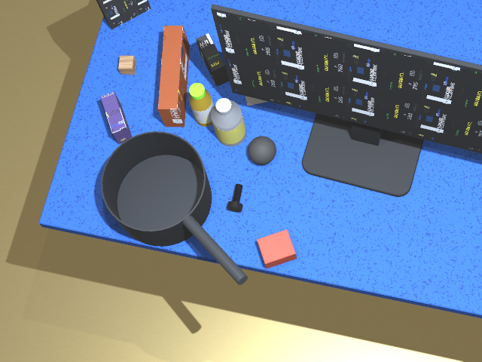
From the camera, how far is the point at x=212, y=241? Roughly is fine. Use a full sentence.
Relative to the camera, the point at x=212, y=241 sits at a depth of 1.7 meters.
Let me know how far beyond the bolt at x=236, y=200 the point at x=76, y=237 sits along the viewing direction. Roughly is fine. Use a full sentence.
The point at x=76, y=237 is farther from the camera than the bolt at x=236, y=200 by 1.0 meters.
Order the block at x=127, y=65 and the monitor at x=355, y=95 by distance to the camera: which is closest? Use a full sentence.
For the block at x=127, y=65 versus the monitor at x=355, y=95, closer to the camera is the monitor.
